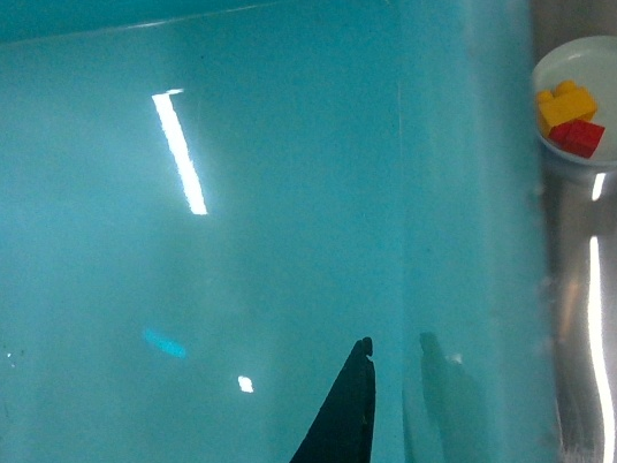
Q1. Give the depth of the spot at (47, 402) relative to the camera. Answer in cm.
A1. About 17.5 cm.

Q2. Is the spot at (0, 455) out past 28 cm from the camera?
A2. no

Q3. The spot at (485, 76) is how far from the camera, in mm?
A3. The depth is 85 mm.

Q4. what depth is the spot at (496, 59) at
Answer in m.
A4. 0.084 m, roughly.

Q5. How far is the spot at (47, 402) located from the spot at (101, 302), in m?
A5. About 0.045 m.

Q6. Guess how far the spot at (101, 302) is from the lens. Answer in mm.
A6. The spot at (101, 302) sits about 171 mm away.

